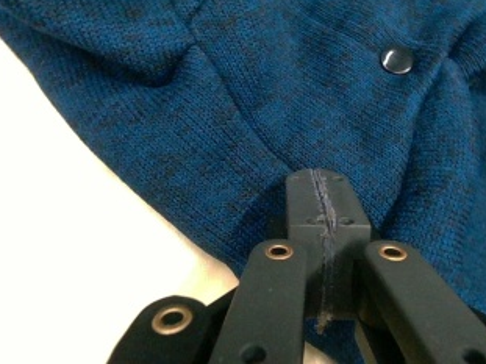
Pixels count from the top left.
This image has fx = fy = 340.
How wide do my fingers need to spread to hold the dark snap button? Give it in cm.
1.6 cm
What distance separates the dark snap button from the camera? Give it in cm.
15.5 cm
